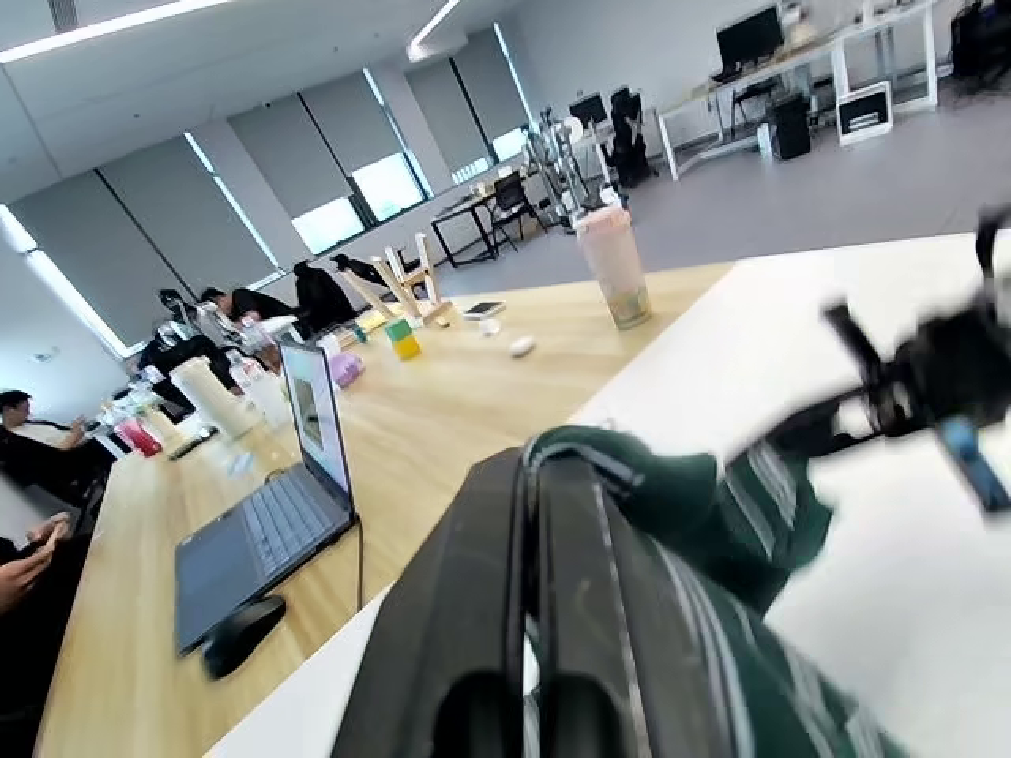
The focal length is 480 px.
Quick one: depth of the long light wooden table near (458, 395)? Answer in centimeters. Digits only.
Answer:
80.8
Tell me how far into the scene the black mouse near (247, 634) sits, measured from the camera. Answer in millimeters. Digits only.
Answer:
509
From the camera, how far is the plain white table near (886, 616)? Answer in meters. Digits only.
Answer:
0.281
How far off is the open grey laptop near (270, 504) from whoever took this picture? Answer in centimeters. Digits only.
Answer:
74.1
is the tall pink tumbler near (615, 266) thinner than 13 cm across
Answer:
yes
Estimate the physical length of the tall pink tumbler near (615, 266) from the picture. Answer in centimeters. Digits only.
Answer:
18.1
